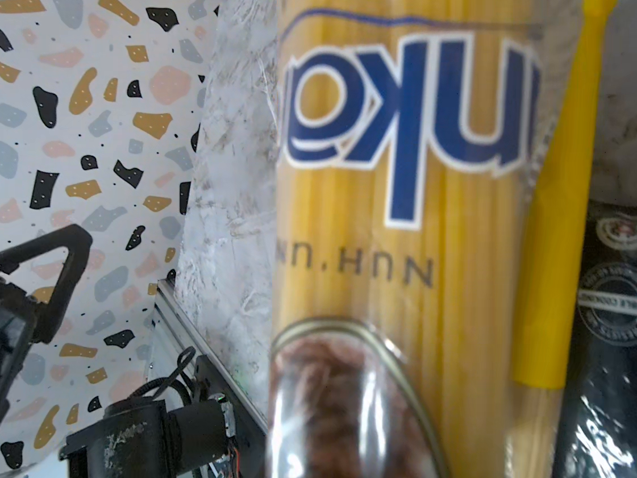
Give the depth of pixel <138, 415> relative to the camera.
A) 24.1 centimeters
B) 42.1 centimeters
B
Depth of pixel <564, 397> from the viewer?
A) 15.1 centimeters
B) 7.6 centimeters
A
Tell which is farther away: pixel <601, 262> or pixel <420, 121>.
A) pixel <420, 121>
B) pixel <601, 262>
B
